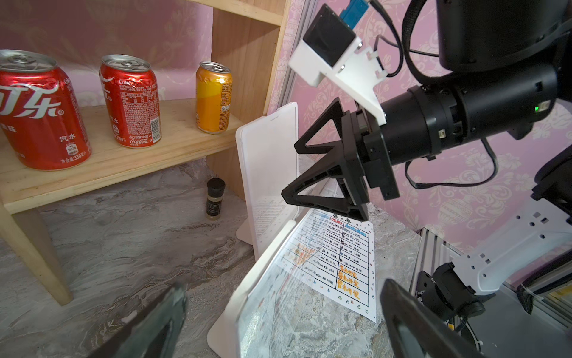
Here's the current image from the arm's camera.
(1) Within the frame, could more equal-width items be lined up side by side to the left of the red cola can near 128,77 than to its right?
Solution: no
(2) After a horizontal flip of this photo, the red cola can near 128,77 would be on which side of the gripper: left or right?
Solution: right
